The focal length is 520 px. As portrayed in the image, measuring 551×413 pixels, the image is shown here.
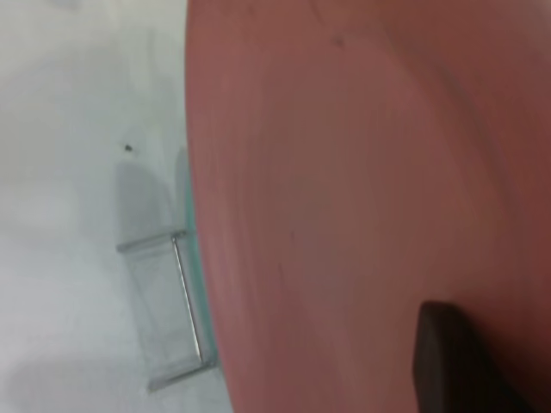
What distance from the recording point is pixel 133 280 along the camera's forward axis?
1.075 feet

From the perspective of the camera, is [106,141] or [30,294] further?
[106,141]

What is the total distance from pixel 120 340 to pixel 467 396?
264 mm

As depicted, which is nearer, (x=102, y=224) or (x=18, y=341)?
(x=18, y=341)

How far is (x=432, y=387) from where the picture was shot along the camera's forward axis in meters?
0.109

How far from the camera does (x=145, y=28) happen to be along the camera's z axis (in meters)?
0.378

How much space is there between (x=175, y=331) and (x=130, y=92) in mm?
164

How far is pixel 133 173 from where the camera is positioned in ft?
1.135

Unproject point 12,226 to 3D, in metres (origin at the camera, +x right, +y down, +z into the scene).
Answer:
(-0.150, 0.009, 0.307)

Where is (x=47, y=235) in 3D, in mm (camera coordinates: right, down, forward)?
(-133, 15, 314)

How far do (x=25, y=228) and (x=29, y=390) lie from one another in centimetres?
9.1

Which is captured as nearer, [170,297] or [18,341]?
[18,341]

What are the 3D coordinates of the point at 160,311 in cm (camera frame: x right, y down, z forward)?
(-6.9, 6.3, 33.0)

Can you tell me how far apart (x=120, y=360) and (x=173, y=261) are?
68mm

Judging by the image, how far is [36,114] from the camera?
330 mm

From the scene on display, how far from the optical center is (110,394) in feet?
1.003

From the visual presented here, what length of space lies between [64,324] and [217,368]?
0.097 metres

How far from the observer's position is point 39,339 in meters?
0.298

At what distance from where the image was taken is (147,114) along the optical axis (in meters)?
0.361

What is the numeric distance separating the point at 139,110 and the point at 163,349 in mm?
160

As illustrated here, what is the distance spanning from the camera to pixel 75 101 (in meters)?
0.342
